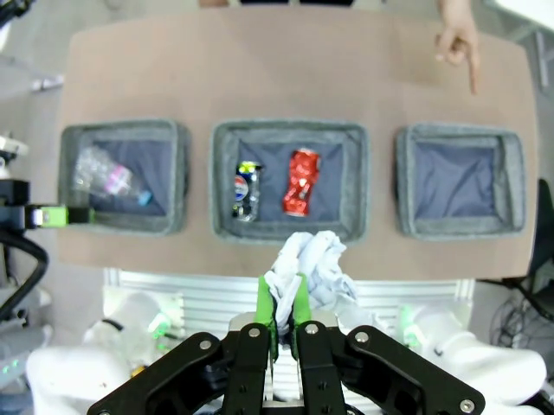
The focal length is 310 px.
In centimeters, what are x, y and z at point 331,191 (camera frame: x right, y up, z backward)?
(11.3, 4.8, -62.1)

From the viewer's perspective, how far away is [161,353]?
2.530 ft

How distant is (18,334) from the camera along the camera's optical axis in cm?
125.4

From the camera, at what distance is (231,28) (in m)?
0.604

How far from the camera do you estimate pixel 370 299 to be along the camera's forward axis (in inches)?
31.21

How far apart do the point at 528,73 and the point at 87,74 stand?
1.127 metres

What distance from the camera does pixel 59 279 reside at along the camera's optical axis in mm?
1611

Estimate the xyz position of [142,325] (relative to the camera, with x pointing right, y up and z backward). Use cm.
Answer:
(-33.0, -27.4, -70.8)

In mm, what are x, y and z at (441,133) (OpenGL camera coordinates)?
(332, 163, -556)

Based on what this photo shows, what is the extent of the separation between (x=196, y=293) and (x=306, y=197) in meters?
0.421

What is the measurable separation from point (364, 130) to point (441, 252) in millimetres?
324

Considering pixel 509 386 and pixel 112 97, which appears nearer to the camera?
pixel 509 386

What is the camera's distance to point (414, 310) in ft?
2.544

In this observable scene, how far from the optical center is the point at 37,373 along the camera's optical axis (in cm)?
42.7

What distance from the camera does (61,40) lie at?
4.907 feet

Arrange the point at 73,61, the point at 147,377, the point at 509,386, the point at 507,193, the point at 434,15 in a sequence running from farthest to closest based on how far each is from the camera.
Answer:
the point at 434,15 → the point at 73,61 → the point at 507,193 → the point at 509,386 → the point at 147,377

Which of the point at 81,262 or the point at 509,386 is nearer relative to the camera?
the point at 509,386

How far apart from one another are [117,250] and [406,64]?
766 millimetres

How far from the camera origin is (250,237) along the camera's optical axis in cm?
59.7

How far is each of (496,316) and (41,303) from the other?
287.0cm

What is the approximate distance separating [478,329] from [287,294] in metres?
2.007

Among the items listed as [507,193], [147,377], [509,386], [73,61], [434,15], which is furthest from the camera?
[434,15]

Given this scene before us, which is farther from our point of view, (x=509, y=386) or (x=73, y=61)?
(x=73, y=61)
